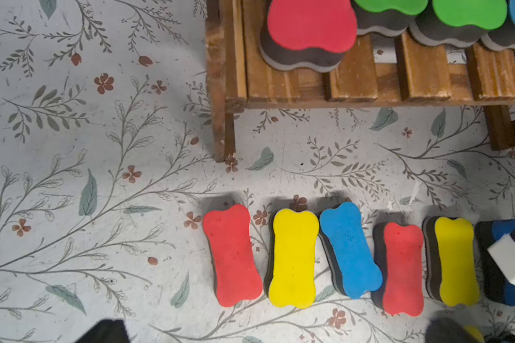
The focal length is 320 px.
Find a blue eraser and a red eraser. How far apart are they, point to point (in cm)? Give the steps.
Blue eraser: pixel (358, 274), depth: about 26.3 cm
Red eraser: pixel (225, 224), depth: about 25.1 cm
Gap across the image: about 11.5 cm
Depth gap = 26.3 - 25.1 = 1.2 cm
Total distance = sqrt(gap across the image^2 + depth gap^2) = sqrt(11.5^2 + 1.2^2) = 11.6 cm
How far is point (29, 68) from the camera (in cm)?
26.7
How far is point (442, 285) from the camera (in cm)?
27.4
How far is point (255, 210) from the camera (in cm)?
27.8
